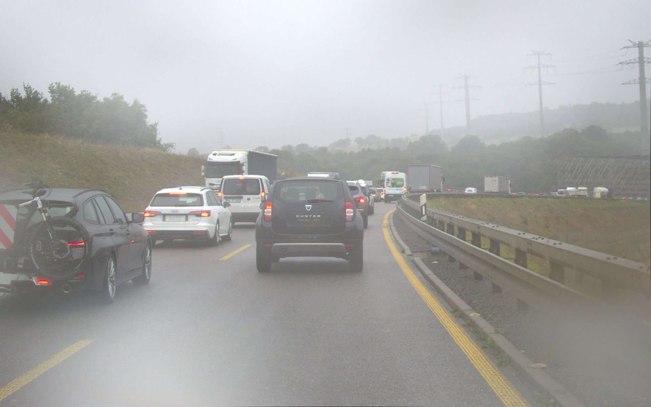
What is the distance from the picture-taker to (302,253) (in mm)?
18635

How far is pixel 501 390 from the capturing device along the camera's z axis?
8524 millimetres

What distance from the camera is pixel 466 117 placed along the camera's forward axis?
24.3m

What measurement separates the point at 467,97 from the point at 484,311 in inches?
468

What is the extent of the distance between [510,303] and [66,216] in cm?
513

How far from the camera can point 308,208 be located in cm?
1861

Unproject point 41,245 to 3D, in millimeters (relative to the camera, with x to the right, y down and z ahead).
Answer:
(-3196, 522, 13193)

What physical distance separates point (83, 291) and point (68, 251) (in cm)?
47

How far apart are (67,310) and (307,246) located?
6.39 m

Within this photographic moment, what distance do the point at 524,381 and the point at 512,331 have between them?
219 centimetres

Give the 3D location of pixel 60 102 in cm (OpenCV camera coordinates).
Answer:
(-286, -105, 1266)

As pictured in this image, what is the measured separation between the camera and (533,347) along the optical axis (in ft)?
33.3

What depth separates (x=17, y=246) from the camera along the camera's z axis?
48.1 ft

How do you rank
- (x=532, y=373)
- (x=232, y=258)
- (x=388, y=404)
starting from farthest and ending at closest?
(x=232, y=258) > (x=532, y=373) > (x=388, y=404)

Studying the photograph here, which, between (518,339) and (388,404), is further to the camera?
(518,339)

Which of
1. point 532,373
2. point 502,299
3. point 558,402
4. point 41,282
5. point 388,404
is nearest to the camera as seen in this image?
point 558,402

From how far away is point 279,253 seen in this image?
18683mm

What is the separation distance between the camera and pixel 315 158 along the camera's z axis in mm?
18570

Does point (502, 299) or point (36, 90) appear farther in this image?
point (502, 299)

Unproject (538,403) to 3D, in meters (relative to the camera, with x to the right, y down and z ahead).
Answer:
(1.49, 1.40, 8.03)

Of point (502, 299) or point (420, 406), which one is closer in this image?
point (420, 406)

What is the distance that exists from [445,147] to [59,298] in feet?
42.7

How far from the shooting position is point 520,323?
11.6m
